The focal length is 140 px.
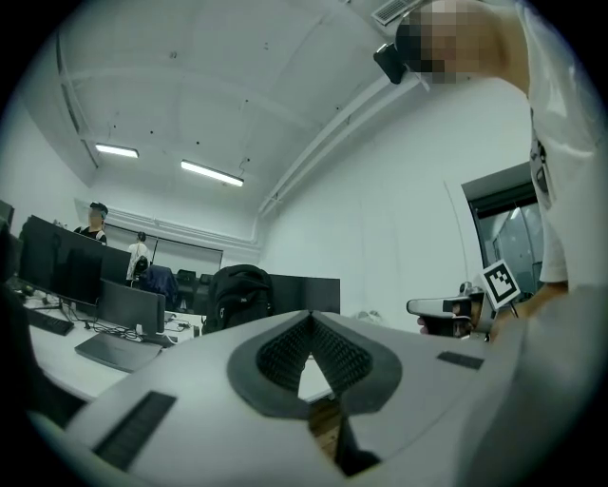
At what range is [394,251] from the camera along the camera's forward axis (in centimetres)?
102.8

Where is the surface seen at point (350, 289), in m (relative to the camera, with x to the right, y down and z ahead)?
(0.419, 0.455, 1.294)

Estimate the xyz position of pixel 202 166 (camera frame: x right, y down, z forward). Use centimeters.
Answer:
(-171.6, -124.8, 192.3)

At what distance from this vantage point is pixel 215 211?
10.099 ft

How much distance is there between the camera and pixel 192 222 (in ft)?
9.153

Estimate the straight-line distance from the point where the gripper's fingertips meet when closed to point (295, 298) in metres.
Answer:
0.899

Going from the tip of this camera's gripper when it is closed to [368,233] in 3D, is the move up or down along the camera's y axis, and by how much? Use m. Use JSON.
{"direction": "up", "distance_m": 0.132}

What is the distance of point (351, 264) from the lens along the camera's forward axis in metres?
1.361

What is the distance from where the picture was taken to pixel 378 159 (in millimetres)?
1317

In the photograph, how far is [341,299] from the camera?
1.350m

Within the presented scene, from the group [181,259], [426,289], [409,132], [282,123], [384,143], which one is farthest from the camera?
[181,259]

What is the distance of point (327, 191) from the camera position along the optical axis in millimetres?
1957

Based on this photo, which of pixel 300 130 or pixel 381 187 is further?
pixel 300 130

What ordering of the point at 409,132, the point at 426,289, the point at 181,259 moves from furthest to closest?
the point at 181,259 > the point at 409,132 > the point at 426,289

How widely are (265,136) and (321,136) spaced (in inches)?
45.85

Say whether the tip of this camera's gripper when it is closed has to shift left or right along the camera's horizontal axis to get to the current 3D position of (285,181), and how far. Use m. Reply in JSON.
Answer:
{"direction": "left", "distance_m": 0.356}

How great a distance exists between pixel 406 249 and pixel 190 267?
4110mm

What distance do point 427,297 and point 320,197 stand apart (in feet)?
5.802

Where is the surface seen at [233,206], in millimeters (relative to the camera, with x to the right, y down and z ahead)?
(-1817, -875, 3304)

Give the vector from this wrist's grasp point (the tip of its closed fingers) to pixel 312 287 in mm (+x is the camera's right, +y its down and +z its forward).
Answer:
(36, 280, 902)

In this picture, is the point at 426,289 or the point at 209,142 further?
the point at 209,142

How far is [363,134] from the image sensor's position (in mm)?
1567

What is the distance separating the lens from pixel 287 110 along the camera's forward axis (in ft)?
5.220

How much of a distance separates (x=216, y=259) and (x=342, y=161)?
347.7 centimetres

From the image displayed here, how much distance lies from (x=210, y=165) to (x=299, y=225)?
7.671 ft

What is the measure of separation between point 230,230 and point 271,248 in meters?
1.145

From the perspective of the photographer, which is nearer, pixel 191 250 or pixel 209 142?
pixel 209 142
